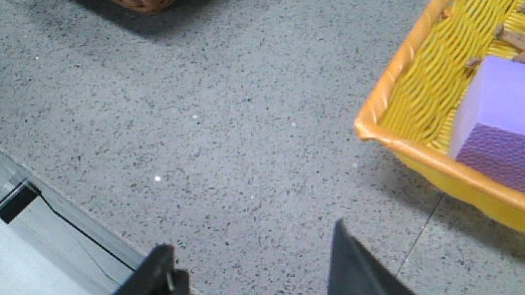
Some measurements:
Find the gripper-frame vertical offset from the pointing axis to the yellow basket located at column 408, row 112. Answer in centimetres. down 2.6cm
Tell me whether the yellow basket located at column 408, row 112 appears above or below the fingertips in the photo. above
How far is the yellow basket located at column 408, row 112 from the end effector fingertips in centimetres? approximately 24.1cm
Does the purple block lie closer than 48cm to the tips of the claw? yes
